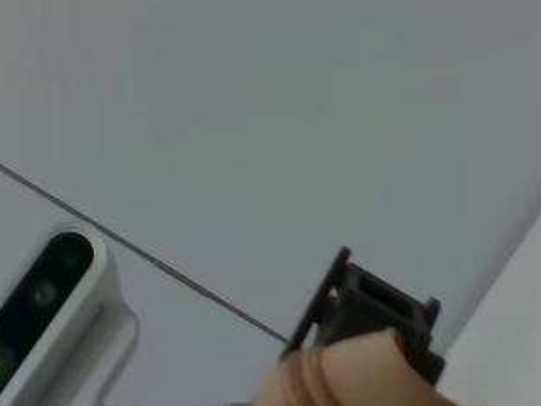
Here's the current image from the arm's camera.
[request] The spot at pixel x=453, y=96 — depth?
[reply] The spot at pixel x=453, y=96 sits about 75.5 centimeters away.
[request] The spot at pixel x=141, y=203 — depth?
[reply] The spot at pixel x=141, y=203 sits about 71.9 centimeters away.
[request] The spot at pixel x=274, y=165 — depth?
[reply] The spot at pixel x=274, y=165 sits about 73.5 centimeters away.
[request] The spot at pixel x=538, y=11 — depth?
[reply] The spot at pixel x=538, y=11 sits about 75.8 centimeters away.
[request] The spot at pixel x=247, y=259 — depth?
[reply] The spot at pixel x=247, y=259 sits about 74.3 centimeters away.
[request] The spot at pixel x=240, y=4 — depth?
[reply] The spot at pixel x=240, y=4 sits about 71.1 centimeters away.
